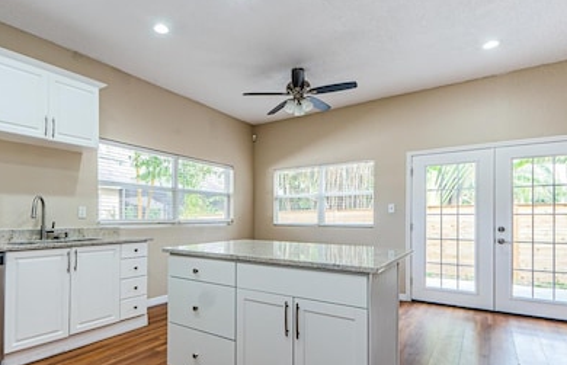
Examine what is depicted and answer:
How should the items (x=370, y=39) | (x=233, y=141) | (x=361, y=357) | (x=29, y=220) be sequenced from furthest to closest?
(x=233, y=141) > (x=370, y=39) > (x=29, y=220) > (x=361, y=357)

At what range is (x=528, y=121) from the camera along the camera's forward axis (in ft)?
14.0

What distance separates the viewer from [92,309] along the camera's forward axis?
9.24 ft

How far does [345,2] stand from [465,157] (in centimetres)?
258

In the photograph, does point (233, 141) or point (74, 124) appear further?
point (233, 141)

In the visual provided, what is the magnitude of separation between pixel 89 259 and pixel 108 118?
68.5 inches

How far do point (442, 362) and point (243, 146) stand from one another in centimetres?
440

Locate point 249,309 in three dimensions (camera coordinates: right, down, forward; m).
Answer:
(-0.21, 0.75, 1.92)

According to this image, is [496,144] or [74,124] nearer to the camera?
[74,124]

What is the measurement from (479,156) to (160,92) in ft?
13.4

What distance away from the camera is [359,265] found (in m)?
1.61

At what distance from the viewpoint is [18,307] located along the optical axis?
2333mm

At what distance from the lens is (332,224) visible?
5349 mm

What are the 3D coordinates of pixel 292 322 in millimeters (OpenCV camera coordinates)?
(41, 755, 1764)

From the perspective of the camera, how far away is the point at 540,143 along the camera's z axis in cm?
416

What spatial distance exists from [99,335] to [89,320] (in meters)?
0.23

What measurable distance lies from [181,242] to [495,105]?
4.29m

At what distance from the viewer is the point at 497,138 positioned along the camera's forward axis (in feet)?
14.3

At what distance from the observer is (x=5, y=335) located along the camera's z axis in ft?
7.30

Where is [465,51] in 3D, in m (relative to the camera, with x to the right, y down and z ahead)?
(1.80, -1.27, 3.83)

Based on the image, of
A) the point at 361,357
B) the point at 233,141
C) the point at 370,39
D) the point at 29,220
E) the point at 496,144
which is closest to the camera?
the point at 361,357

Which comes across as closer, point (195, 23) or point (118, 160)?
point (195, 23)

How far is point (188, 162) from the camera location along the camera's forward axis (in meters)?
4.96
